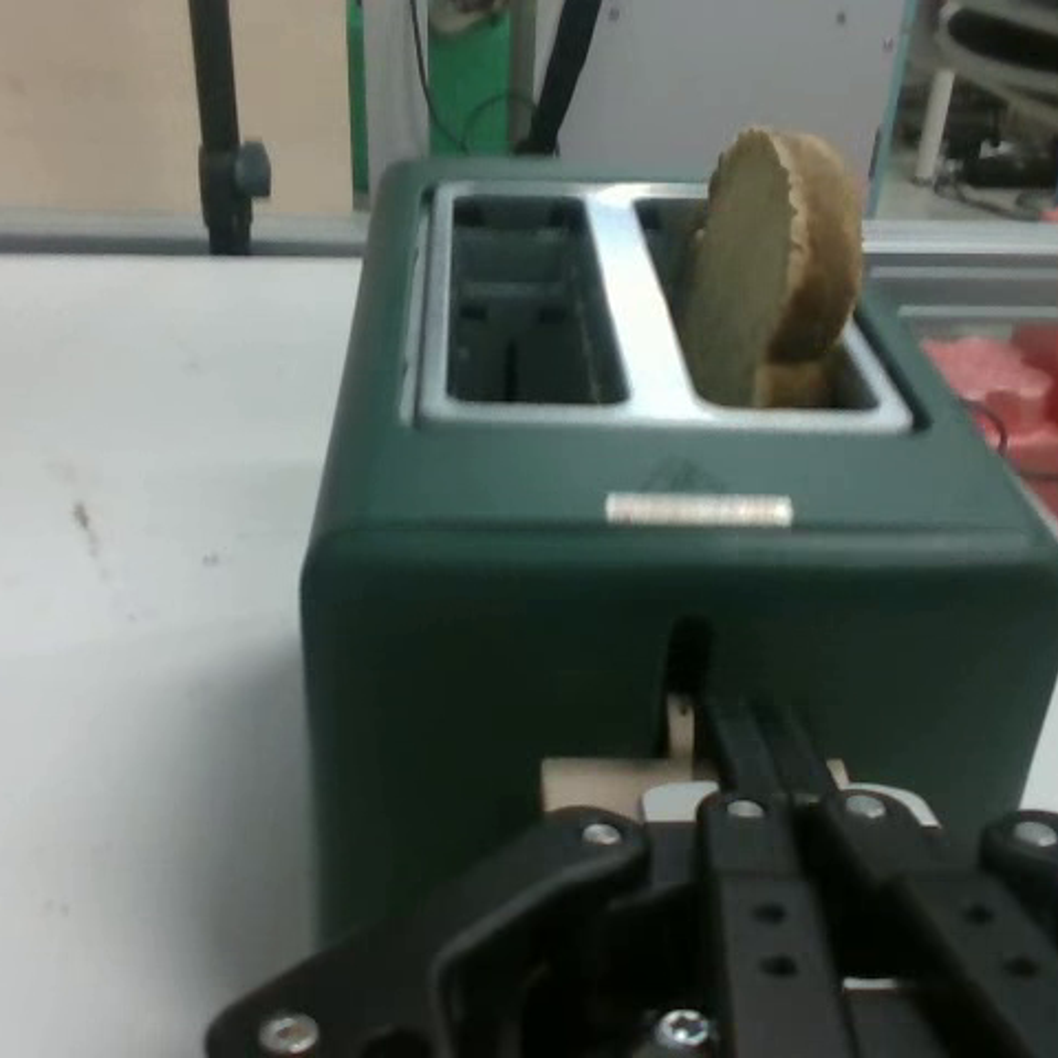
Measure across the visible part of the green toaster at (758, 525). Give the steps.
Real size ≈ 12.1 cm
Edge pixels: (306, 554), (1030, 509)
Apparent size = √((1030 - 306)² + (554 - 509)²) = 725 px
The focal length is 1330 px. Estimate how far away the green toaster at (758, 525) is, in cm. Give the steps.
Distance = focal length · real size / apparent size = 1330 · 12.1 / 725 = 22.2 cm
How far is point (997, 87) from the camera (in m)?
1.74
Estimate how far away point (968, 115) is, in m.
2.99
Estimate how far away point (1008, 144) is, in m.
2.87
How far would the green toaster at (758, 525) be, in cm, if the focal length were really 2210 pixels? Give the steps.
Distance = focal length · real size / apparent size = 2210 · 12.1 / 725 = 36.9 cm
